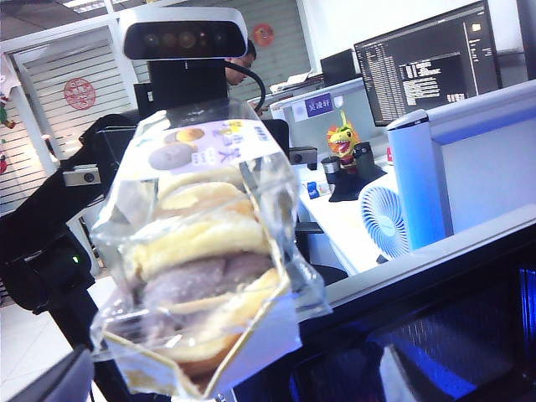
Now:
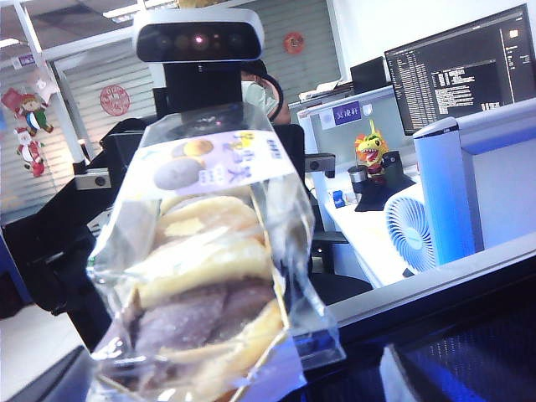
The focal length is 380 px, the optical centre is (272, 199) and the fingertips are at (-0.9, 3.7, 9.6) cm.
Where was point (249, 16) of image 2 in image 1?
[233, 15]
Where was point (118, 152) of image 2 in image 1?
[108, 147]
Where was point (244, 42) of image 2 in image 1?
[230, 40]
